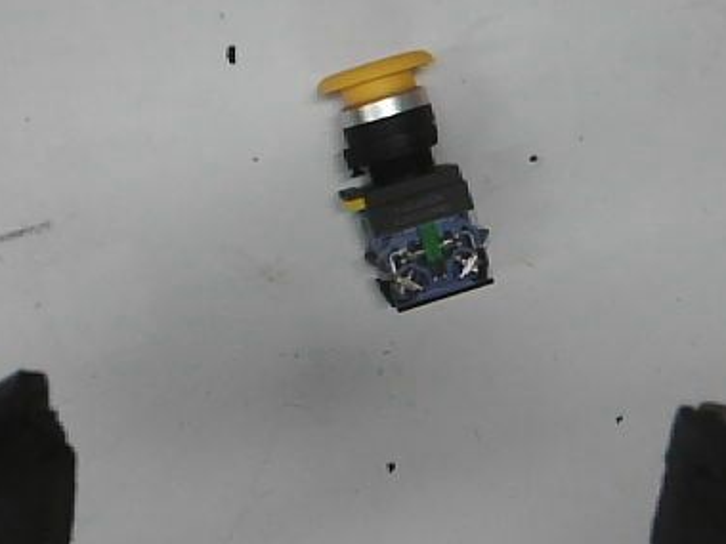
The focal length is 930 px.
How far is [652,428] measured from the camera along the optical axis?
0.327 meters

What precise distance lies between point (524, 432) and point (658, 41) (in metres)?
0.143

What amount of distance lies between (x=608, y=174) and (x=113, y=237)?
16.8cm

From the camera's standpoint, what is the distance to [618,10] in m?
0.320

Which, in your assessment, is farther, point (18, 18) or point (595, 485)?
point (595, 485)

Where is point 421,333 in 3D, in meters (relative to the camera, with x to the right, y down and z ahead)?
(0.020, 0.021, 0.317)

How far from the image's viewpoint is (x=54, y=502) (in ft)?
0.352

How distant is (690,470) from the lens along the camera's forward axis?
103 mm

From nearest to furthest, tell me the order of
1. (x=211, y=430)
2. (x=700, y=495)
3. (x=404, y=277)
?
1. (x=700, y=495)
2. (x=404, y=277)
3. (x=211, y=430)

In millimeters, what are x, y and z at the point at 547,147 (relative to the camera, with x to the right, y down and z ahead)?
(63, -43, 319)

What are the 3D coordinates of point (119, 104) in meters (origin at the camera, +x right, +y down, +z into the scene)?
(-0.078, -0.054, 0.303)

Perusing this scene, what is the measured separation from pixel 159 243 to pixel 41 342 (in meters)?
0.048

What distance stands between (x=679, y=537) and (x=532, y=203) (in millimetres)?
221

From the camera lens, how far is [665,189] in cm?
32.4

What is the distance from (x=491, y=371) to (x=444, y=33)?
116 mm

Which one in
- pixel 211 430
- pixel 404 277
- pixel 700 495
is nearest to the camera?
pixel 700 495

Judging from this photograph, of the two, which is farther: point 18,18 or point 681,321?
point 681,321

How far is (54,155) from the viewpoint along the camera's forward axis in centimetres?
30.1

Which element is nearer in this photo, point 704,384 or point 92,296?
point 92,296

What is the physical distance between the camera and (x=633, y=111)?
32.2 centimetres

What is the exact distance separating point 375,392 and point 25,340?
4.47 inches

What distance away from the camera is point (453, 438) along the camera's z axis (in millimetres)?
320

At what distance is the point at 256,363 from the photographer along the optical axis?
31.1 cm
